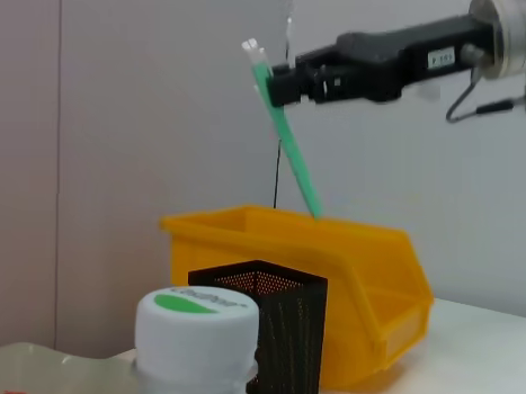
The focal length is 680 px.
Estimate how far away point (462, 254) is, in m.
0.897
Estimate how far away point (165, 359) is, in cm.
17.2
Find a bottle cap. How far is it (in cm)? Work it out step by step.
Pixel: (196, 332)
Edges: (135, 335), (257, 335)
Apparent size = 257 - 135 = 122 px
Real size ≈ 3.1 cm
Depth = focal length × real size / apparent size = 680 × 3.1 / 122 = 17.3 cm
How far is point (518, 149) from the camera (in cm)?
85.0
